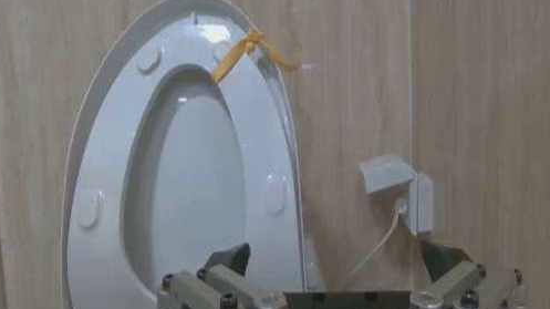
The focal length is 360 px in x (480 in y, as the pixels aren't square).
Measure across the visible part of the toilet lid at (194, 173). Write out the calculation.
Real size ≈ 35.8 cm
Opposite edges: (65, 185), (295, 165)
Size in the image = √((295 − 65)² + (185 − 165)²) = 231 px
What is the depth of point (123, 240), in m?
0.565
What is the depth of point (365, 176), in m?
0.819
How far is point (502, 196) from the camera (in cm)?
52.5
